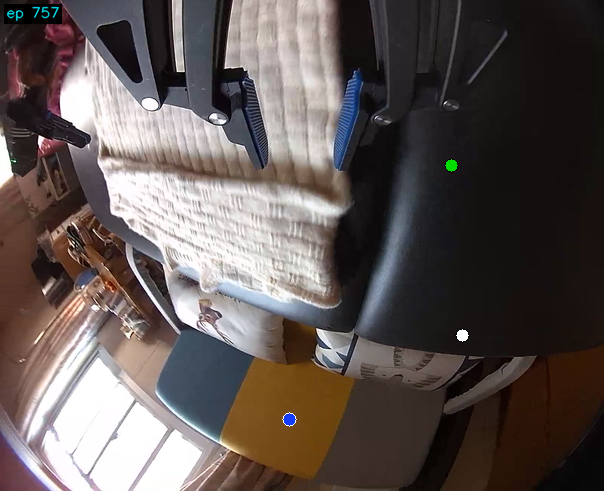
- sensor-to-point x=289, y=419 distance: 588 mm
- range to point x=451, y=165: 156 mm
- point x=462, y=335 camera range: 252 mm
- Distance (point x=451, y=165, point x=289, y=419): 843 mm
